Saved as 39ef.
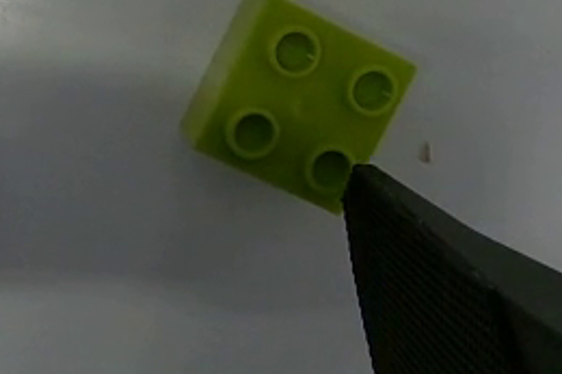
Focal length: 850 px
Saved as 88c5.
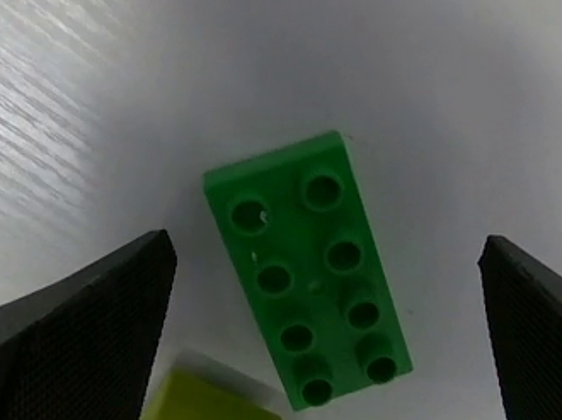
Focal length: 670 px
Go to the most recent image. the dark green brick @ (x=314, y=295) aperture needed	3.1 centimetres.
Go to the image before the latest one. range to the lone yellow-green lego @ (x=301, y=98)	15.2 centimetres.
